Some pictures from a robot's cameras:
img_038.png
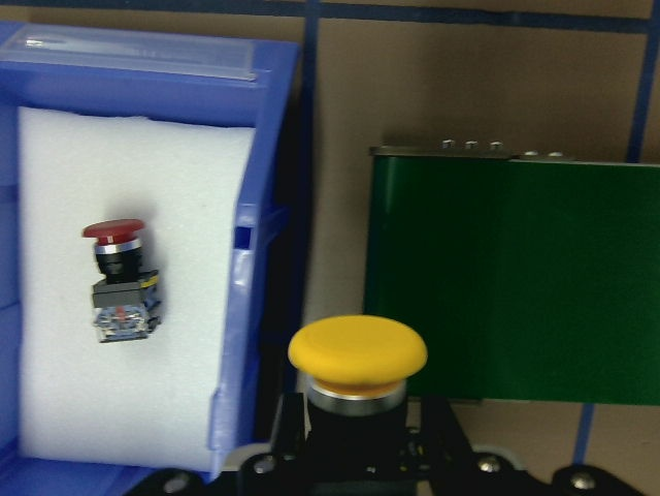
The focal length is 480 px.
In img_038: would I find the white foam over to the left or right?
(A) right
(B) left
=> (B)
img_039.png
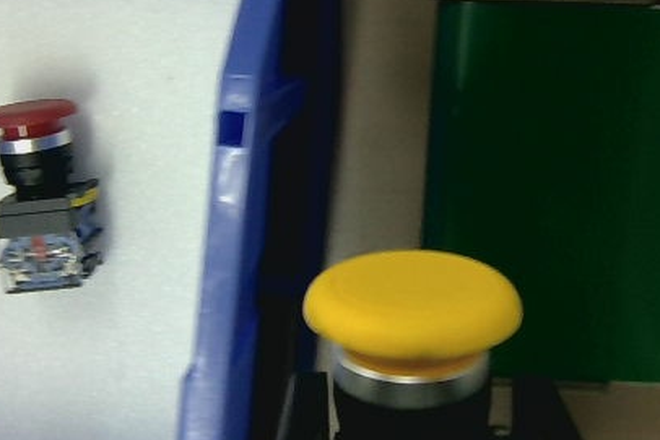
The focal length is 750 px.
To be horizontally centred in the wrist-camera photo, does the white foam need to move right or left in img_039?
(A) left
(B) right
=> (B)
